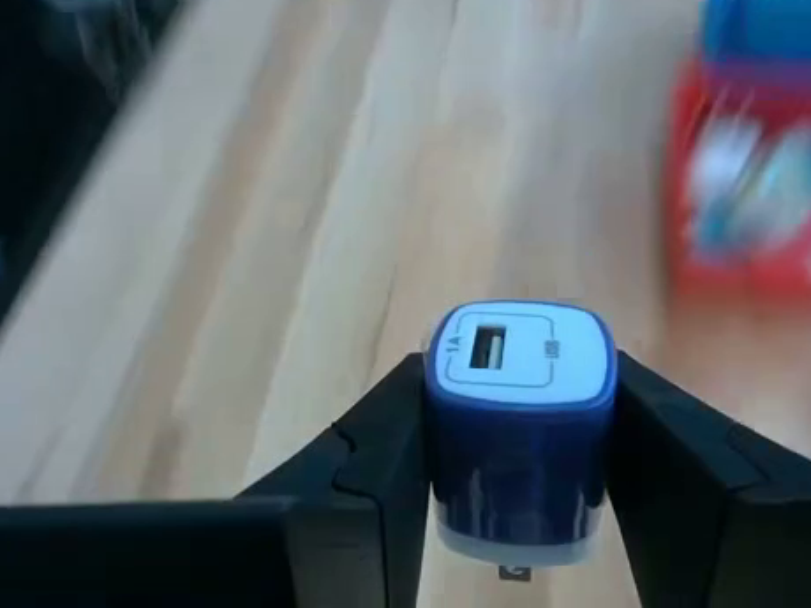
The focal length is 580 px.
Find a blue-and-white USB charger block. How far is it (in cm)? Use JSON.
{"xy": [519, 425], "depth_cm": 8.5}
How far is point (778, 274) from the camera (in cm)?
26.0
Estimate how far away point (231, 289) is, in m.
0.288
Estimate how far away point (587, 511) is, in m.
0.092
